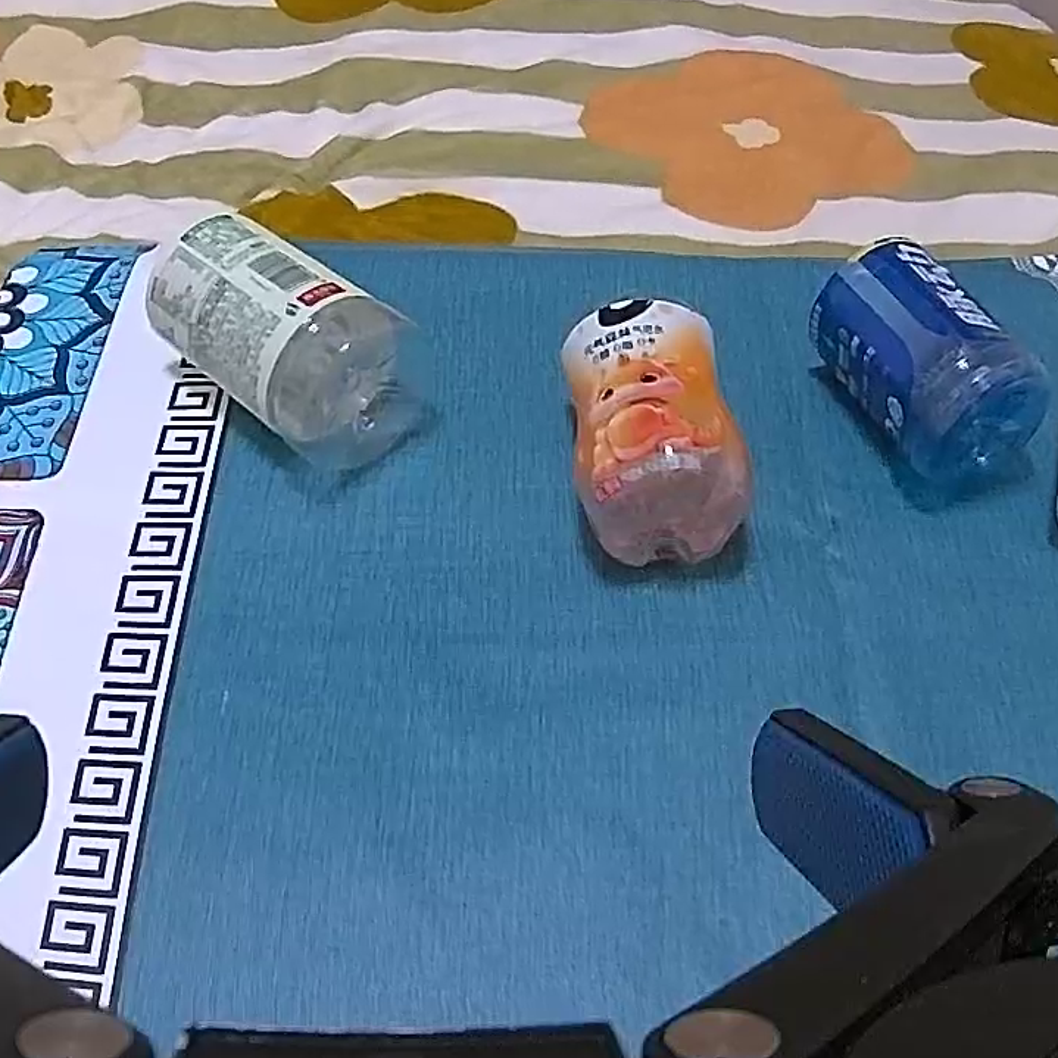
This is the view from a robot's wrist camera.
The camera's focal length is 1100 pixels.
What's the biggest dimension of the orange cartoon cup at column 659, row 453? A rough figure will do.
9 centimeters
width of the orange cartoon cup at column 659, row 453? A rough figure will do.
5 centimeters
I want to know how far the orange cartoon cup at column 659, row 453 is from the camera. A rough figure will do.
34 centimeters
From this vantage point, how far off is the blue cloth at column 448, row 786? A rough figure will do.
33 centimeters
